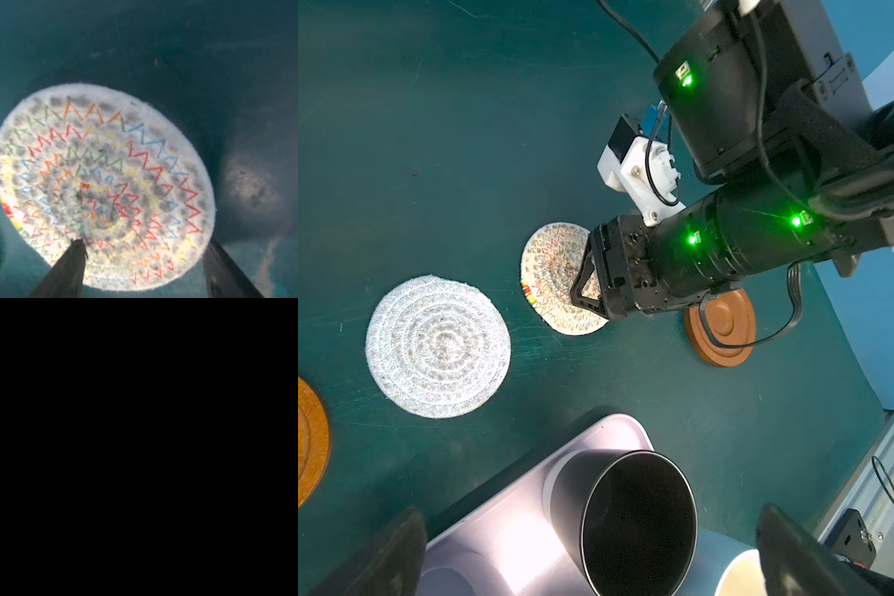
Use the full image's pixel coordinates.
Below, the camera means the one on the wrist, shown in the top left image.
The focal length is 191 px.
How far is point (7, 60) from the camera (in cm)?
7.6
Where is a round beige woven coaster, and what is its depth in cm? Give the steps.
Pixel: (101, 174)
Edges: (17, 104), (189, 269)
Apparent size = sqrt((189 - 17)^2 + (269 - 104)^2) = 238 px
Actual size: about 9.8 cm
Depth = focal length * actual size / apparent size = 191 * 9.8 / 238 = 7.9 cm
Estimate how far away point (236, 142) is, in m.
0.072
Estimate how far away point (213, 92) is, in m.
0.067
